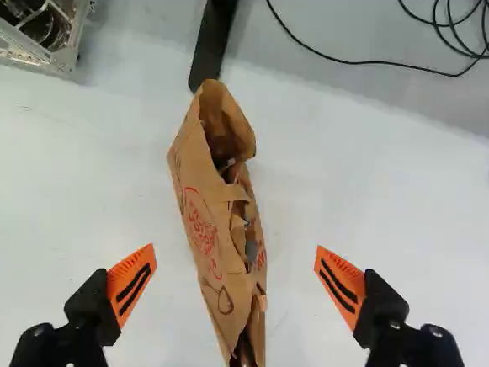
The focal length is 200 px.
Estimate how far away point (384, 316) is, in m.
0.111
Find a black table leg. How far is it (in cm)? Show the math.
Pixel: (219, 14)
Opposite edges: (198, 40), (225, 47)
Size in pixels = √((225 - 198)² + (47 - 40)²) = 28 px
Actual size ≈ 6.6 cm
Depth = focal length × actual size / size in pixels = 200 × 6.6 / 28 = 47.1 cm
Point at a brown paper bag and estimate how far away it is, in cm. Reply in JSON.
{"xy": [239, 295], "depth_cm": 26.4}
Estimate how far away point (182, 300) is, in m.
0.576
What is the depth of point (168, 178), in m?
0.538
